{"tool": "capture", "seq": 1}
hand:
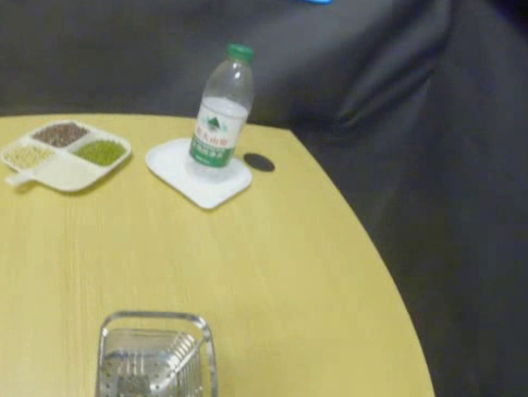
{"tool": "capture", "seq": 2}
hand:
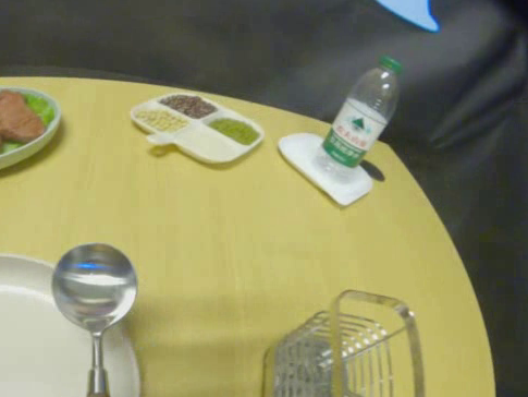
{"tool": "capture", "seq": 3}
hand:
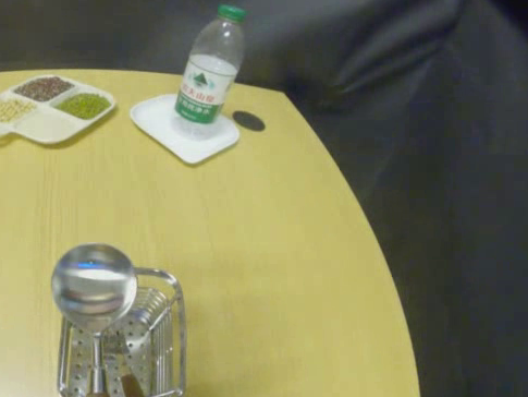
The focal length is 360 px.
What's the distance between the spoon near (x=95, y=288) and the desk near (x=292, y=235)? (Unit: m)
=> 0.312 metres
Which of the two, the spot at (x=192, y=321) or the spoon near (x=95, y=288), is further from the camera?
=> The spot at (x=192, y=321)
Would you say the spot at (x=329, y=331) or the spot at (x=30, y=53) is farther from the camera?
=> The spot at (x=30, y=53)
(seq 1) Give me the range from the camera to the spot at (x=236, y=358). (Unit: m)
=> 0.325 metres
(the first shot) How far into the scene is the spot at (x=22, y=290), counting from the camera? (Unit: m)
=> 0.283 metres
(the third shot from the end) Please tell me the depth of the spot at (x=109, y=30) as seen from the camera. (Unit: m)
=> 0.543 metres
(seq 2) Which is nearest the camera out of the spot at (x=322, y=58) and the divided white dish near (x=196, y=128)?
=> The divided white dish near (x=196, y=128)
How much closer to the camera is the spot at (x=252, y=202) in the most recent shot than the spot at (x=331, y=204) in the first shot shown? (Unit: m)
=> 0.144 metres
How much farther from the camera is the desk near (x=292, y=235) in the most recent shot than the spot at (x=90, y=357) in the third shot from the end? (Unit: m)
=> 0.193 metres
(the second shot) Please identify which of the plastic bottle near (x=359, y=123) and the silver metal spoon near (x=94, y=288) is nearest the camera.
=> The silver metal spoon
